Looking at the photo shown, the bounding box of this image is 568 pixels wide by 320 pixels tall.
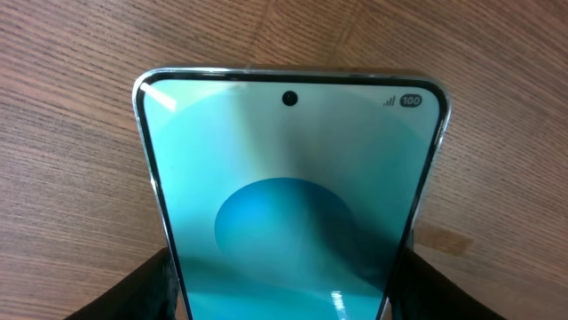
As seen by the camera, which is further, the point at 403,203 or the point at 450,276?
the point at 450,276

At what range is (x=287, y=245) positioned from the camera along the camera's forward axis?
0.08 meters

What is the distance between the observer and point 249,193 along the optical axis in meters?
0.07

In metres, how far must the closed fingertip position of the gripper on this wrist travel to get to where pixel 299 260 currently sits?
0.02

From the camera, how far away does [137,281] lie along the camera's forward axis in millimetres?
68

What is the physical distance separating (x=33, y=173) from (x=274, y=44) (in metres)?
0.13

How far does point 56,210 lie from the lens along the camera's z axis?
145 millimetres

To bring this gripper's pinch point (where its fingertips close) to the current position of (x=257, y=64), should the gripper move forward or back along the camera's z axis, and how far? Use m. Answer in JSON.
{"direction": "forward", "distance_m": 0.036}

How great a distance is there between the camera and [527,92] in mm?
158

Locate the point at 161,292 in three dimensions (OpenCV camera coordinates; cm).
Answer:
(-3.3, 3.5, 7.6)

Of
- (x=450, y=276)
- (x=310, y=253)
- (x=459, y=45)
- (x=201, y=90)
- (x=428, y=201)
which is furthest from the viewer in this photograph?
(x=450, y=276)

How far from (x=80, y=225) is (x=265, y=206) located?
132mm

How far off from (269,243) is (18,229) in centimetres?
15.0

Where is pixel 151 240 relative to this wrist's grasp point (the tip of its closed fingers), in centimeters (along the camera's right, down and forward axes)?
(-7.4, 1.1, 6.6)

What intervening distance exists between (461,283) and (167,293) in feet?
0.73

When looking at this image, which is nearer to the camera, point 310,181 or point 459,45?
point 310,181

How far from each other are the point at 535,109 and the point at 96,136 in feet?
0.77

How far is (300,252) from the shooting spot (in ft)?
0.26

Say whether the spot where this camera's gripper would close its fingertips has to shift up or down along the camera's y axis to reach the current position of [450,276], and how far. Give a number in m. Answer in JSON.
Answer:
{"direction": "down", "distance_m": 0.052}

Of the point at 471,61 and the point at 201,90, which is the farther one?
the point at 471,61

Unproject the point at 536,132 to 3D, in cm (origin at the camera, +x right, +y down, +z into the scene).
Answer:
(15.0, -1.7, 17.0)

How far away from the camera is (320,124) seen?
63 millimetres

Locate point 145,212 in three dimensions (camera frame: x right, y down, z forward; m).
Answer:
(-0.075, 0.028, 0.153)

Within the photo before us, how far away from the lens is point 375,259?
8.0cm

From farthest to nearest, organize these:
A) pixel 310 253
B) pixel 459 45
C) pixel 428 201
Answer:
pixel 428 201, pixel 459 45, pixel 310 253

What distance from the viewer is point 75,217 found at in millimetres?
149

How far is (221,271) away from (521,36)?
0.18 metres
